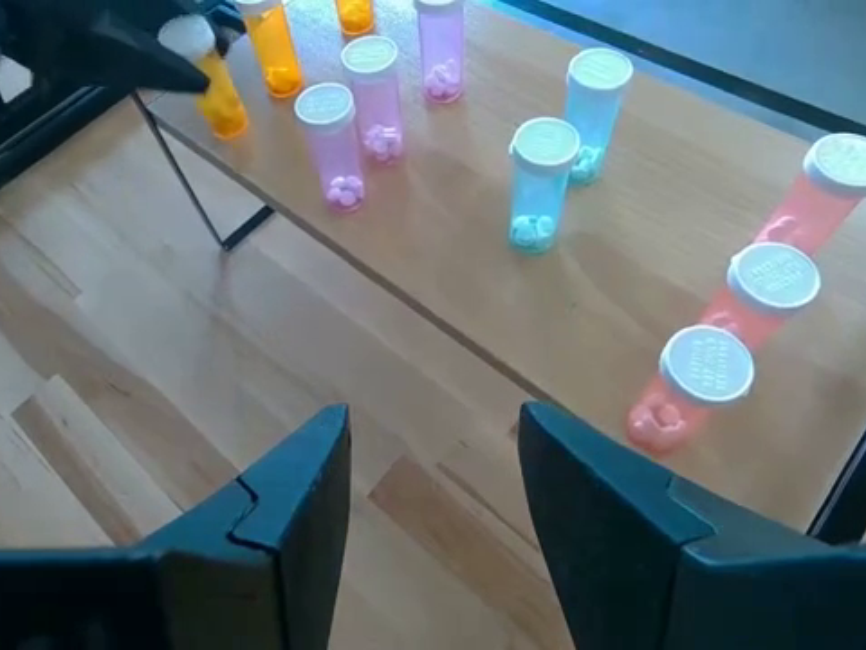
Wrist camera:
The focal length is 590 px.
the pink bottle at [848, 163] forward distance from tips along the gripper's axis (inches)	4.9
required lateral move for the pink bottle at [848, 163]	right
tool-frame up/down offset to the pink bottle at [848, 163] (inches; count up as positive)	1.4
